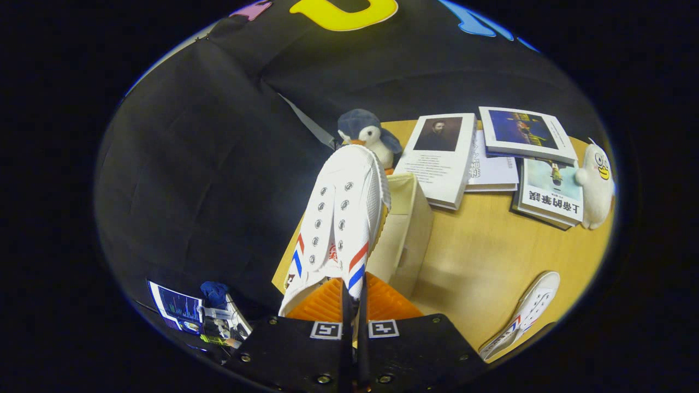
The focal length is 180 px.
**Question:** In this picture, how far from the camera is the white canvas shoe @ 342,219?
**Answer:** 143 mm.

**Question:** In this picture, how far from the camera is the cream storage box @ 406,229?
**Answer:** 226 mm.

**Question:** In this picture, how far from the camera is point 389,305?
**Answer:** 90 mm.

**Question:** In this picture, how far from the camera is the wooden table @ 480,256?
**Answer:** 278 mm.

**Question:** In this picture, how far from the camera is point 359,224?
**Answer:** 130 mm.

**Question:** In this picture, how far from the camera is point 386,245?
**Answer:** 409 mm.

